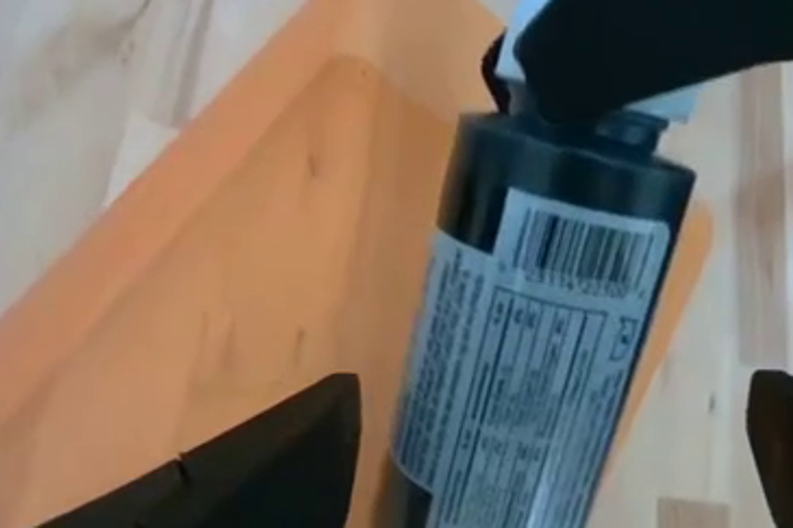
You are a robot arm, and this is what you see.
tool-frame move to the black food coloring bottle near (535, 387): Left: 0.005 m, up: 0.009 m, back: 0.011 m
